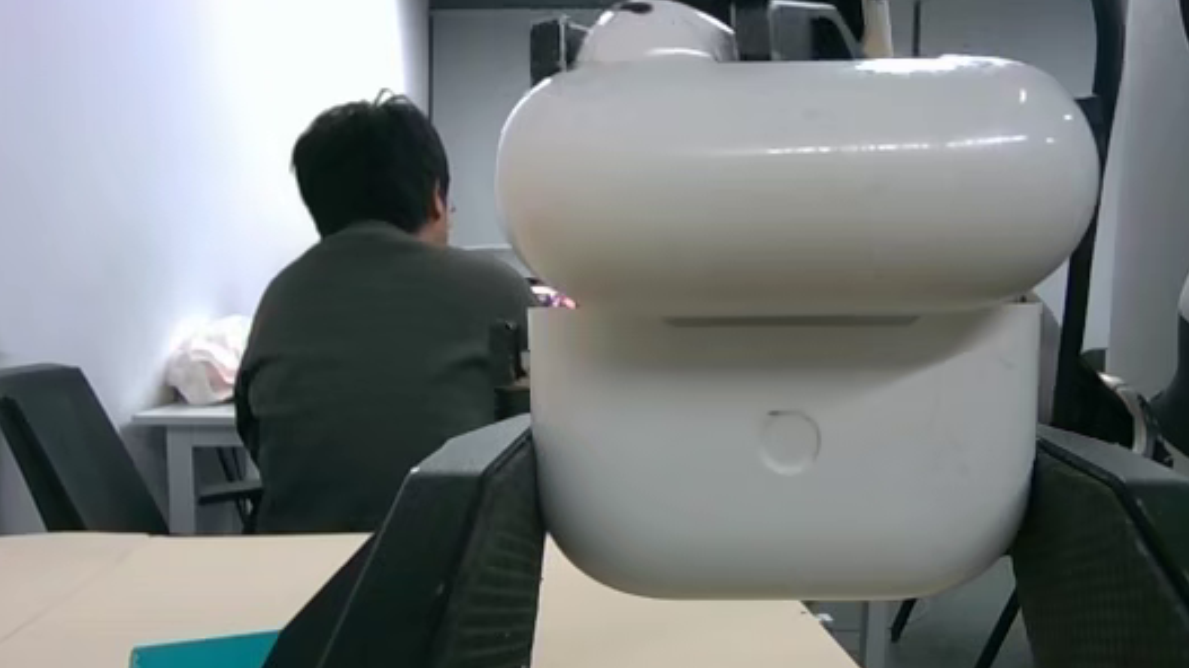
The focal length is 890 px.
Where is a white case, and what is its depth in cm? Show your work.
Location: (793, 432)
Opposite edges: (724, 596), (817, 63)
Span in the image = √((817 - 724)² + (596 - 63)²) = 541 px
Real span ≈ 5.1 cm
Depth = focal length × real span / span in the image = 890 × 5.1 / 541 = 8.4 cm
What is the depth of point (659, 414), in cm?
8.5
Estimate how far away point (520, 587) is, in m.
0.085
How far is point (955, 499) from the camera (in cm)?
8.5
